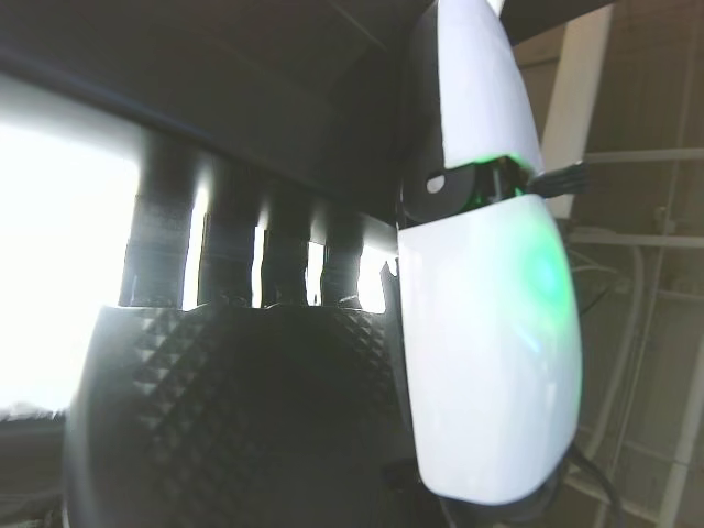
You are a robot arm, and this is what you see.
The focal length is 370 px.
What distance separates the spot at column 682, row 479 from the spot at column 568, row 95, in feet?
Straight line: 6 ft.

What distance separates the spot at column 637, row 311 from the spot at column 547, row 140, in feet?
Straight line: 3 ft.

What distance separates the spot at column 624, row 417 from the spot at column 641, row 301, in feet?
Straight line: 2 ft.

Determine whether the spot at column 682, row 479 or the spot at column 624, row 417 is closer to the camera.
The spot at column 682, row 479, it seems.

